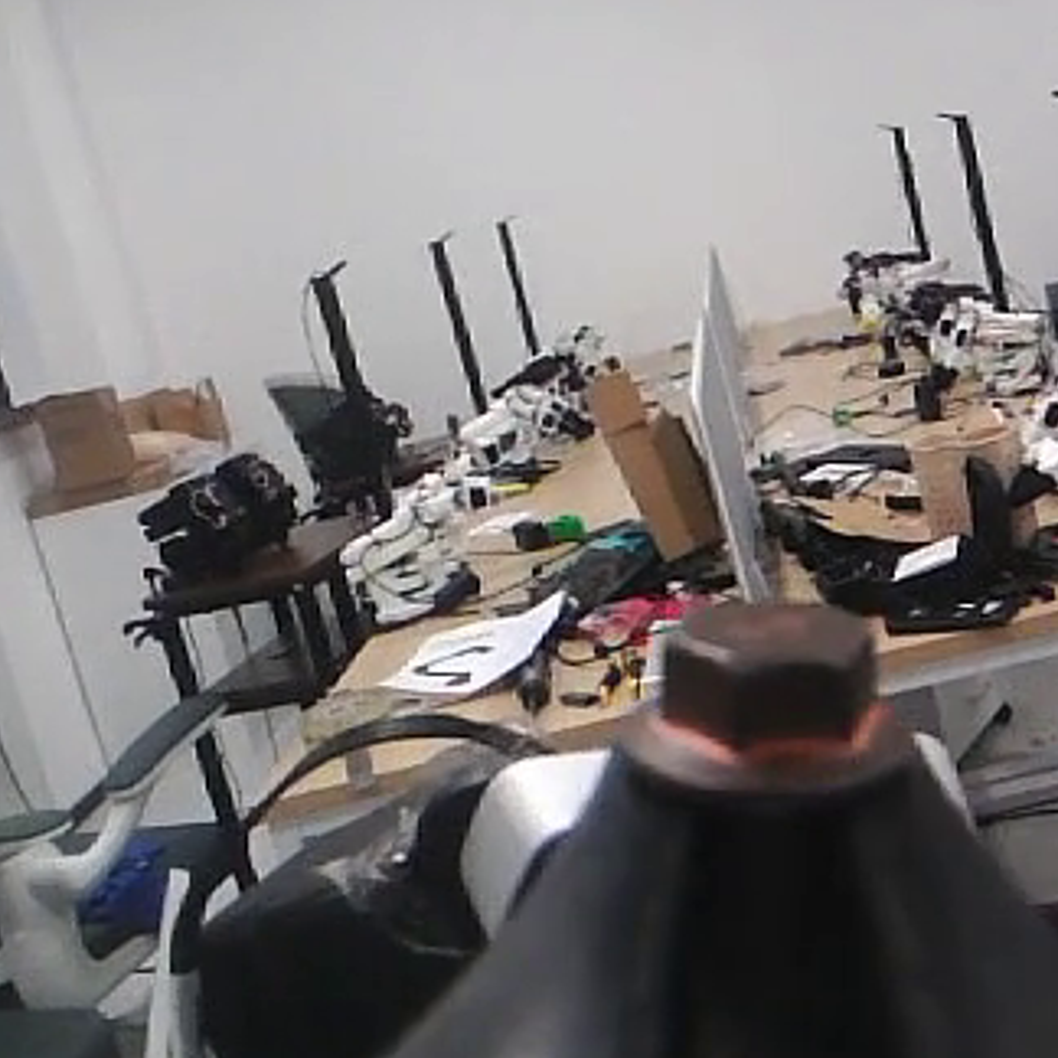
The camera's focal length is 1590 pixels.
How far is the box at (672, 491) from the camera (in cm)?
231.4
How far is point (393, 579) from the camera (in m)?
2.60
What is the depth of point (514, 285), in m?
4.79
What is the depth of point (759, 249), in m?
4.79
